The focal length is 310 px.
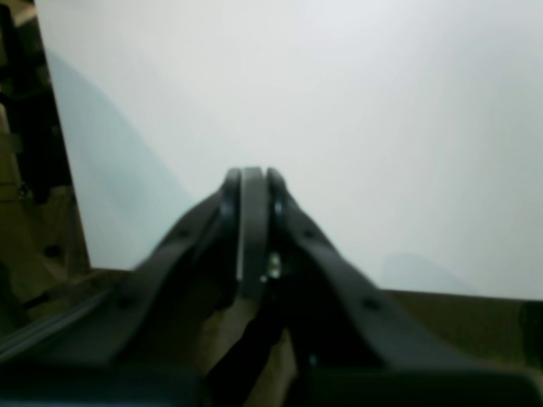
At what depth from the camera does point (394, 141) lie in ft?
0.540

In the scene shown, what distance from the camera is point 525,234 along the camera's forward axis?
0.149 metres

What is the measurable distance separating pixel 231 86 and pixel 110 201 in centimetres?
14.8

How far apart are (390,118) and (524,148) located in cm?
5.8

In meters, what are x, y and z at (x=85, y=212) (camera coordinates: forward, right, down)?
(0.272, -0.173, 0.009)

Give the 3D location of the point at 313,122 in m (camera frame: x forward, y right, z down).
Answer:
(0.178, 0.023, -0.046)

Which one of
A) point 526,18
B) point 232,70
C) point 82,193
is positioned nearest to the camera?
point 526,18

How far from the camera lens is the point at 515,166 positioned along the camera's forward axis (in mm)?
147

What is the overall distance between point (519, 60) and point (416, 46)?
0.138ft

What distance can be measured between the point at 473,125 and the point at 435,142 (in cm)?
1.7

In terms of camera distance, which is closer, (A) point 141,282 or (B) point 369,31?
(A) point 141,282

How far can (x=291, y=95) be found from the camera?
180 mm

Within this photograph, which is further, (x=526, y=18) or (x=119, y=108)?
(x=119, y=108)

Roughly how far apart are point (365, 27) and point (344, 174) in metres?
0.075

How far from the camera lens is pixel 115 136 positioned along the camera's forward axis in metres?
0.240

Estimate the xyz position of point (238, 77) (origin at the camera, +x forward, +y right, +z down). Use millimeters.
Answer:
(189, -21, -78)

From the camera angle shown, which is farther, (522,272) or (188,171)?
(188,171)

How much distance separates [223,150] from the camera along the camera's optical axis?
0.666 ft

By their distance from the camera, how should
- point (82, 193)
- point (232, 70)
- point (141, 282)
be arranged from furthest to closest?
point (82, 193)
point (232, 70)
point (141, 282)

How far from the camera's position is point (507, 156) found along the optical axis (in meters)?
0.148

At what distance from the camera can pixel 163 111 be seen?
216 mm

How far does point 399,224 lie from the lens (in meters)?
0.170

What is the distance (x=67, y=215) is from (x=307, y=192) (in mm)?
1509
